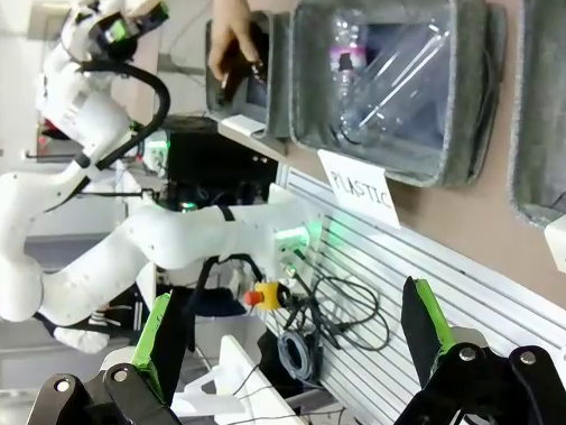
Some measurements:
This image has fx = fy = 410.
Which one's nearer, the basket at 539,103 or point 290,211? The basket at 539,103 is nearer the lens.
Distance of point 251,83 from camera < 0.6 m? no
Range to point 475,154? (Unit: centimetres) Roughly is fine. Its depth is about 43 cm.
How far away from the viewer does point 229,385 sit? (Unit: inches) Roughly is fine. About 43 in.
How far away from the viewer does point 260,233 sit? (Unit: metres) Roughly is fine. Around 0.91 m.
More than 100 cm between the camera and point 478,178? no
